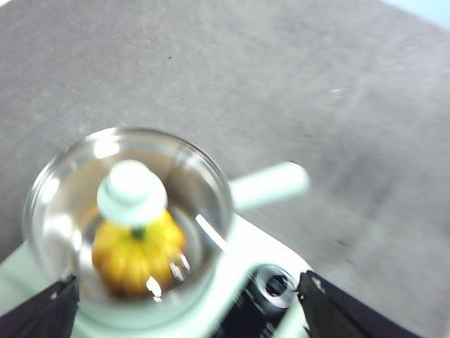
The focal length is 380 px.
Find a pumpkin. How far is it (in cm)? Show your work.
Pixel: (129, 255)
Edge pixels: (93, 263), (184, 247)
Size in the image = sqrt((184 - 93)^2 + (263 - 247)^2) = 92 px
Physical size ≈ 6.9 cm
Depth = focal length * physical size / size in the image = 380 * 6.9 / 92 = 28.5 cm
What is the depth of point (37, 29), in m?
0.598
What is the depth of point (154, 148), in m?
0.321
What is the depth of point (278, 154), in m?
0.508
